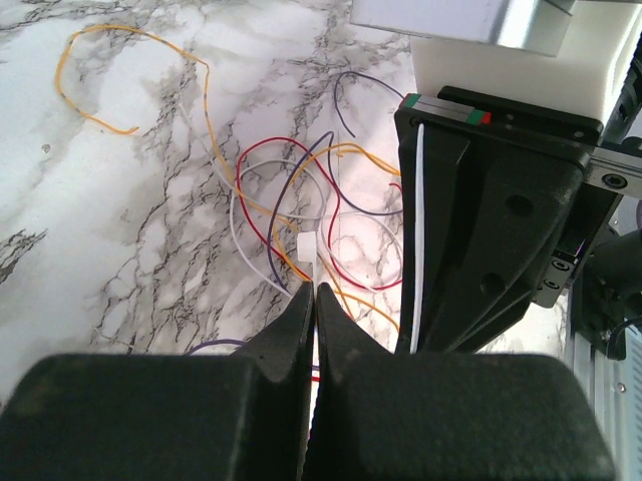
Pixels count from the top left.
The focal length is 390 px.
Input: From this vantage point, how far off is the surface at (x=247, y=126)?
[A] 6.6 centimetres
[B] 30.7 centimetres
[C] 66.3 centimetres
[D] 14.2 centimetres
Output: [B]
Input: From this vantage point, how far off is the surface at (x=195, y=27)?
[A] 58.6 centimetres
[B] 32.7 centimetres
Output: [B]
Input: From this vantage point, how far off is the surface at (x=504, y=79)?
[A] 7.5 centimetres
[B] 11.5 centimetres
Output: [B]
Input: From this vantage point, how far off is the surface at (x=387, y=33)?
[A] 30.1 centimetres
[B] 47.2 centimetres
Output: [B]
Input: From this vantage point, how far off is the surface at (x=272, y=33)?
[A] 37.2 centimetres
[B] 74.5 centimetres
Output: [A]
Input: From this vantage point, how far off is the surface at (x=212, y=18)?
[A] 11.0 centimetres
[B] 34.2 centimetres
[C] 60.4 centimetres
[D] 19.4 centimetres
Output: [B]
